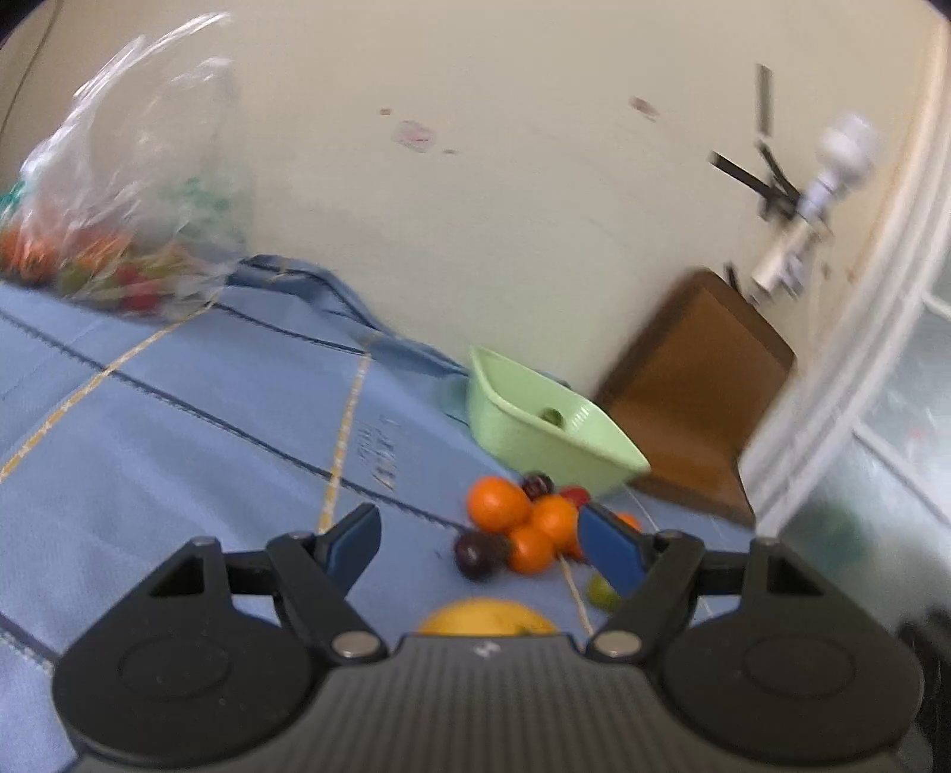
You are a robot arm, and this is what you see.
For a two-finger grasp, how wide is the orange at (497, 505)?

~0.037m.

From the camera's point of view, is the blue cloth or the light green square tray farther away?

The light green square tray.

